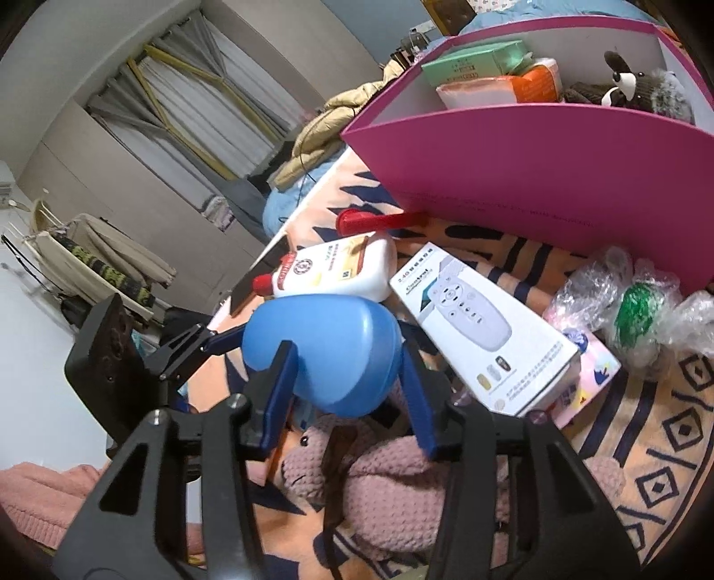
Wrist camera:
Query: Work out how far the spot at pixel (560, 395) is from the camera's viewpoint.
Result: Somewhere near 8.4 cm.
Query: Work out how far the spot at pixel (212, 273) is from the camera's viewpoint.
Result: Somewhere near 198.2 cm.
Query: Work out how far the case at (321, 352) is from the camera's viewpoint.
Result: Somewhere near 11.8 cm.
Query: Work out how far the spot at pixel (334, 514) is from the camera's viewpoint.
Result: Somewhere near 10.0 cm.
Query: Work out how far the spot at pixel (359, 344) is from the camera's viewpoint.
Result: Somewhere near 10.8 cm.
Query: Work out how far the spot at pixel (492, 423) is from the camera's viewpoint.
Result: Somewhere near 6.2 cm.
